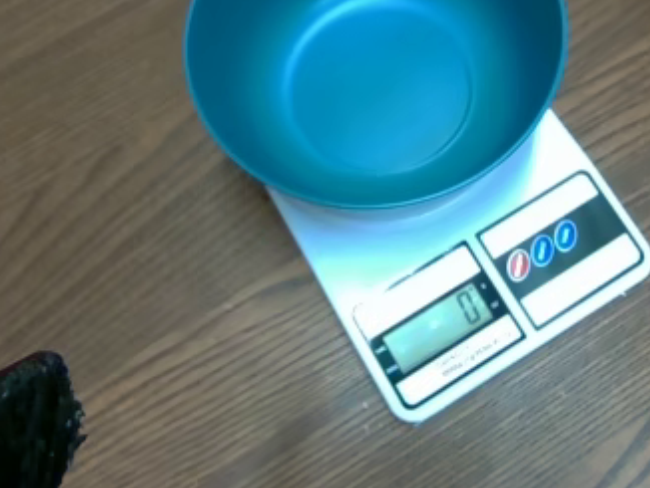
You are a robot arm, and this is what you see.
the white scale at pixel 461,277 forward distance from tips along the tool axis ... 19 cm
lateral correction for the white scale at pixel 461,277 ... right 4 cm
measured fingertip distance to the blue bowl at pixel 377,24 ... 28 cm
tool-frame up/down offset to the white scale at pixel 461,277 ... down 12 cm
